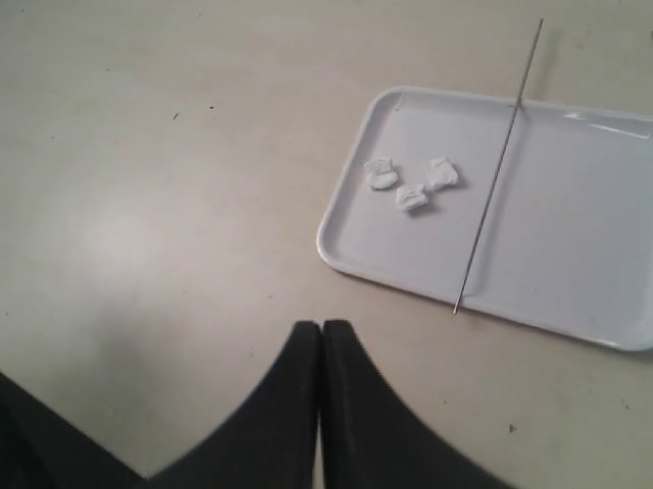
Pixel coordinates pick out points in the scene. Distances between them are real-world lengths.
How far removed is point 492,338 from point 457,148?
16.6 cm

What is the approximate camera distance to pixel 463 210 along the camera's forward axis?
408 millimetres

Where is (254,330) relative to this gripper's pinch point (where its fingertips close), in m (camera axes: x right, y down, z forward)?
(-0.056, 0.055, 0.287)

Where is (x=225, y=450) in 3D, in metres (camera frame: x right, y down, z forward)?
(-0.013, 0.030, 0.067)

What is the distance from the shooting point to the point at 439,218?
16.17 inches

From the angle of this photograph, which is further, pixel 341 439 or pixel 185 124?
pixel 185 124

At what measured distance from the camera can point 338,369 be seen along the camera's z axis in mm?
92

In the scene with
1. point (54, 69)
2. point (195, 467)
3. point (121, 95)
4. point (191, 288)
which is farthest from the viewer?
point (54, 69)

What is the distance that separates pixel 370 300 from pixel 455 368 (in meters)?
0.08

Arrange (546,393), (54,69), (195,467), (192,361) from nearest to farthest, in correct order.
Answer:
1. (195,467)
2. (546,393)
3. (192,361)
4. (54,69)

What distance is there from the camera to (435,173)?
426mm

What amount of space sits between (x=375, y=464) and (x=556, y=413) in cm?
31.5

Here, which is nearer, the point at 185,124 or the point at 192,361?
the point at 192,361

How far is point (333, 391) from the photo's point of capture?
0.09m

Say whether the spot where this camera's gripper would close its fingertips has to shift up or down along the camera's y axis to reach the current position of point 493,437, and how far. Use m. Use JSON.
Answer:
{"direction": "down", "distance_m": 0.108}

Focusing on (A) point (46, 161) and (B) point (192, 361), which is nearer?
(B) point (192, 361)

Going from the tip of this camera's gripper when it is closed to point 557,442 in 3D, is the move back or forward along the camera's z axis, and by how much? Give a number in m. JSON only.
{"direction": "forward", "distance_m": 0.200}

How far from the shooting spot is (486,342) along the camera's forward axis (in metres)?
0.36

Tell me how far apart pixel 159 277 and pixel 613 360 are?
0.36 meters

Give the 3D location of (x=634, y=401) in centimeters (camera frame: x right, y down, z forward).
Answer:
(19.5, 11.3, 32.0)

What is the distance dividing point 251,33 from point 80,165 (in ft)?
0.78

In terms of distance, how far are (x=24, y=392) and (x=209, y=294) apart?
0.596 ft

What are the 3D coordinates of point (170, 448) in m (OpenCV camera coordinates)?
(-0.116, 0.169, 0.381)

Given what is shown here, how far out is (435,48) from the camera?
19.44 inches

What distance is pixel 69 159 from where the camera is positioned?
1.819 ft

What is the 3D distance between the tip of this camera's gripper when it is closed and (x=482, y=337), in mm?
271

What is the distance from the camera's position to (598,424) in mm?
320
